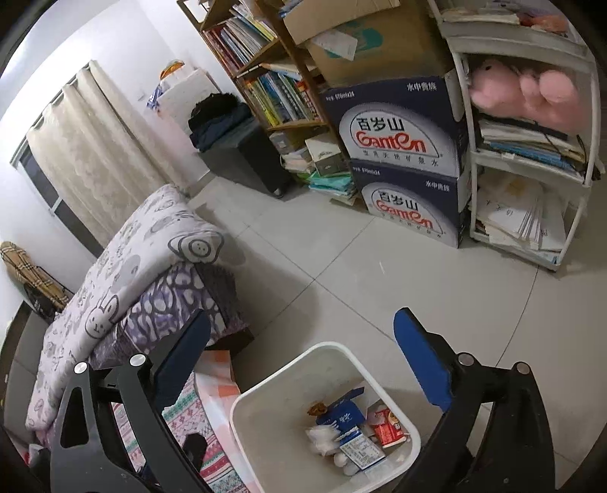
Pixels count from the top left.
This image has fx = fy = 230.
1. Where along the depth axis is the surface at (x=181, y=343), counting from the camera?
84 mm
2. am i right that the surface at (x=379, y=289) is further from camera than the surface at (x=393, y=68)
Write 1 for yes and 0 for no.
1
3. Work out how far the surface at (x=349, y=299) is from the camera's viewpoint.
663 mm
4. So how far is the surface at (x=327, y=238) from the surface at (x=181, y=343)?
809 mm
